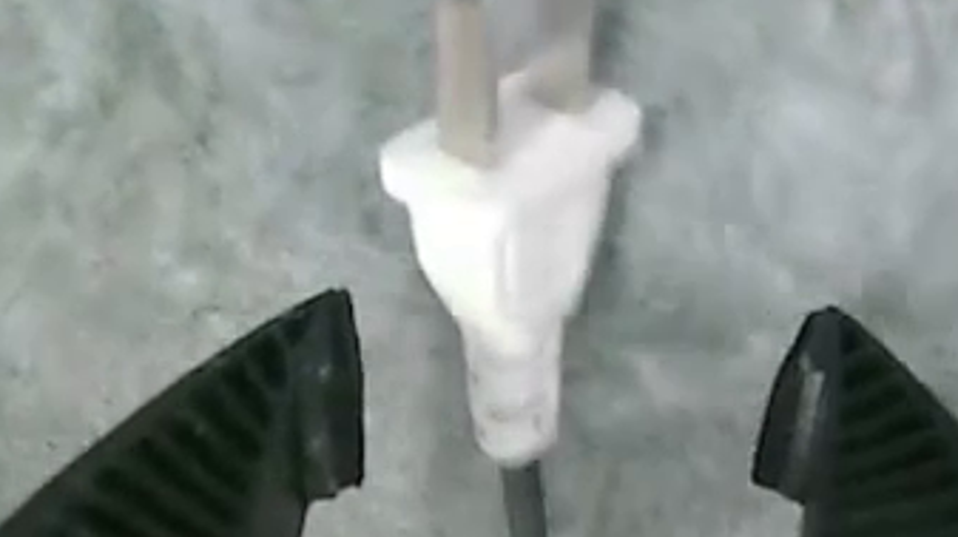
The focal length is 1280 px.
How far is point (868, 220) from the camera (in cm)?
13.4
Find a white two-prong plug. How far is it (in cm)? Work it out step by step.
Pixel: (510, 203)
Opposite edges: (380, 165), (602, 228)
Size in the image = √((602 − 380)² + (228 − 165)²) = 231 px
Physical size ≈ 2.4 cm
Depth = focal length × physical size ÷ size in the image = 1280 × 2.4 ÷ 231 = 13.3 cm
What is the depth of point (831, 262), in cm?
13.7
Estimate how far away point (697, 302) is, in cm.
14.0
